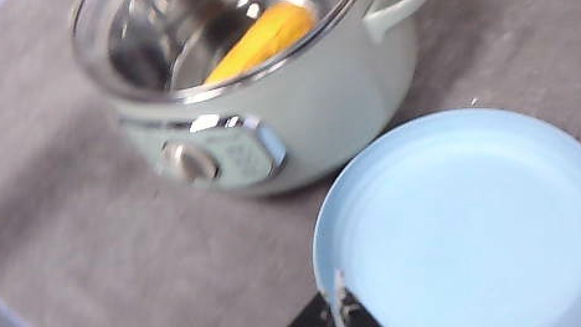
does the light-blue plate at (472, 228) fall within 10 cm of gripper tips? no
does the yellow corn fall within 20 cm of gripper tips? no
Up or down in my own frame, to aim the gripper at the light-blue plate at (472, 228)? down
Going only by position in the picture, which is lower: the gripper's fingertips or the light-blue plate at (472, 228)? the gripper's fingertips
